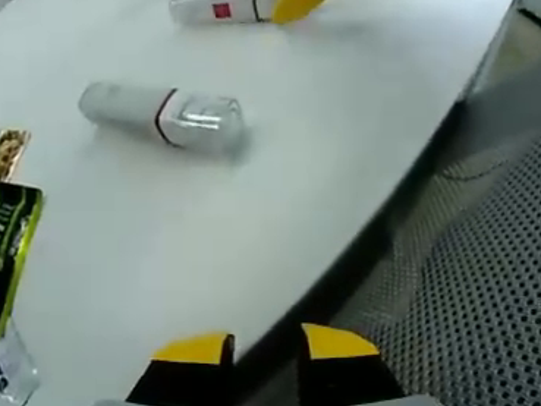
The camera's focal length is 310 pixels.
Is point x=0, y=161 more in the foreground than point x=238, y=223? Nope.
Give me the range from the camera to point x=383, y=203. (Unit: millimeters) About 153 mm.
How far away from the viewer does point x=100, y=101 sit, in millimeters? About 176 mm.
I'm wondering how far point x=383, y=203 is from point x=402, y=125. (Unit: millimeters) About 54 mm.
